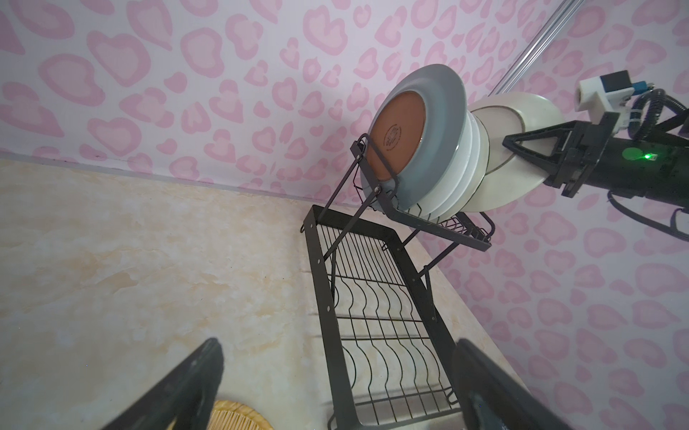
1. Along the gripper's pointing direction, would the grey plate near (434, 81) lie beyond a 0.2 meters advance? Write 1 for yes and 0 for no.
1
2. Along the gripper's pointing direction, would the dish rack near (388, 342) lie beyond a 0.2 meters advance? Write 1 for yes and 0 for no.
1
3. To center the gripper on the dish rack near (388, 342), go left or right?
right
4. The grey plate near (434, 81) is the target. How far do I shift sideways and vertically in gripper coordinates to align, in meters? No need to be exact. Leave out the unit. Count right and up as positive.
[0.15, 0.09]
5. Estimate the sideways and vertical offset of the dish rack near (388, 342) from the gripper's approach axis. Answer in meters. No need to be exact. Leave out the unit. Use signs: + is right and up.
[0.11, -0.34]
